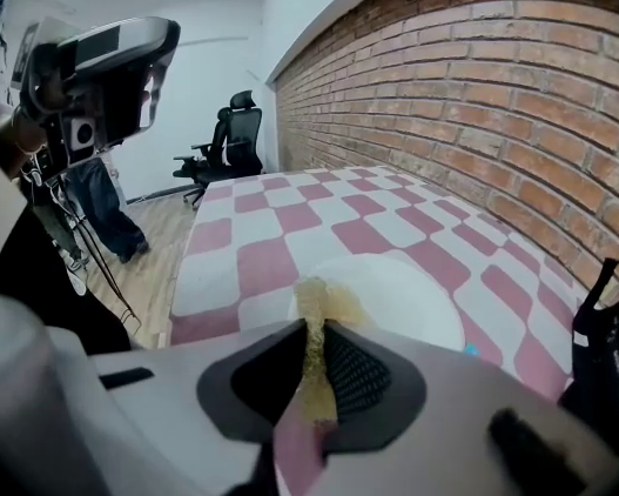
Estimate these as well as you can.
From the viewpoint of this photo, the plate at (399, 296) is 6.6 inches away.
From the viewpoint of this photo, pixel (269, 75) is 58.5 inches away.
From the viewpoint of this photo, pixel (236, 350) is 2.7 inches away.
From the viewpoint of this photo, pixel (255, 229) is 10.4 inches away.
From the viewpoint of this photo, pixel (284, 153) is 83.1 inches away.
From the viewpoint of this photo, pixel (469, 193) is 13.6 inches away.
